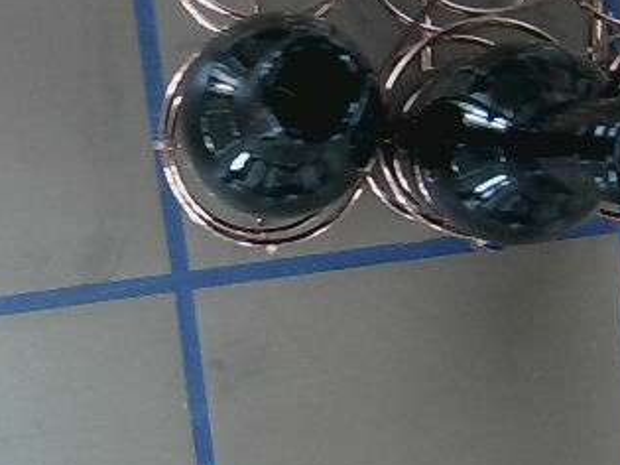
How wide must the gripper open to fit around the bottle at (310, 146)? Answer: ~7.0 cm
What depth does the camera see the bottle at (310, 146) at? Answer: ~30.1 cm
